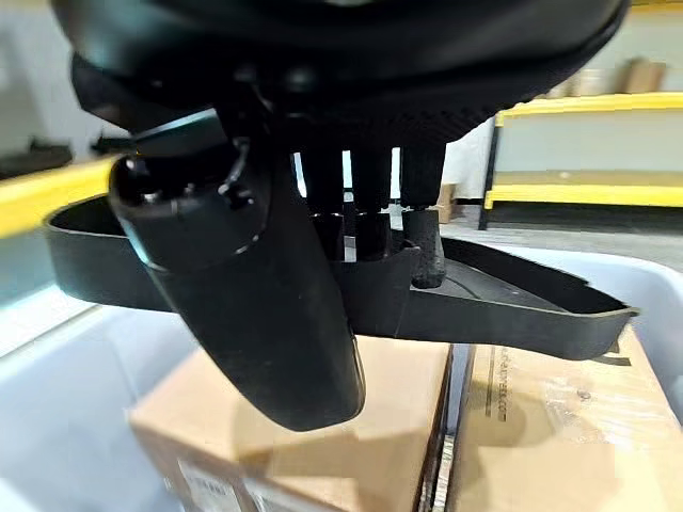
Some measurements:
Question: what is distance of the surface at (x=266, y=404) to the camera
Answer: Roughly 10.2 cm.

Question: Estimate the distance that separates the surface at (x=432, y=70) and the surface at (x=263, y=397).
Answer: Roughly 9.4 cm.

Question: Which is farther from the spot the photo was taken from, the surface at (x=432, y=70) or the surface at (x=289, y=383)?
Answer: The surface at (x=289, y=383).

Question: Does the surface at (x=254, y=328) fall at a range of less than 4 cm from the camera? Return a boolean.
Answer: False

Question: Checking: how far is the surface at (x=263, y=397) from my camera right now?
Answer: Roughly 9.9 cm.

Question: When you look at this photo, can you tell me which of the two, the surface at (x=161, y=282) or the surface at (x=361, y=213), is positioned farther away from the camera that took it?
Answer: The surface at (x=361, y=213).

Question: Can you estimate how far the surface at (x=361, y=213) is from the surface at (x=266, y=404)?
Answer: Roughly 8.1 cm.

